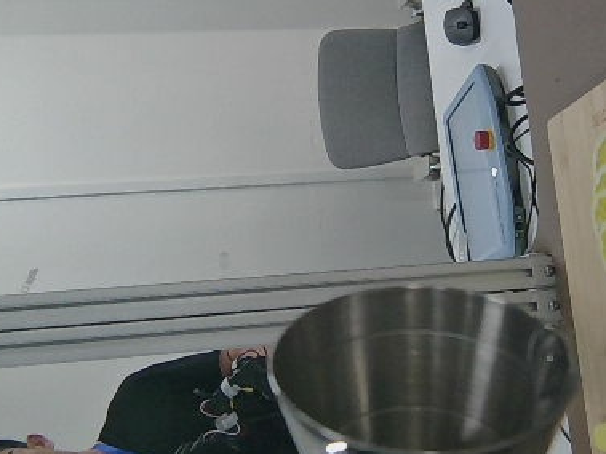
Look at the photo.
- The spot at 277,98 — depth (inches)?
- Estimated at 108.4 in.
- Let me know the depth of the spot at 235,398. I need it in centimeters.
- The camera is 131.1 cm from the spot at 235,398.
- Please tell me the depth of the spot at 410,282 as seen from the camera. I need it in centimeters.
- Approximately 67.7 cm.
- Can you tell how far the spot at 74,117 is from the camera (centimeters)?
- About 270.8 cm from the camera.
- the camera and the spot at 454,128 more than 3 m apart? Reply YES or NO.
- NO
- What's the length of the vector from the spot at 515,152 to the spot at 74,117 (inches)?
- Just about 81.0 in.
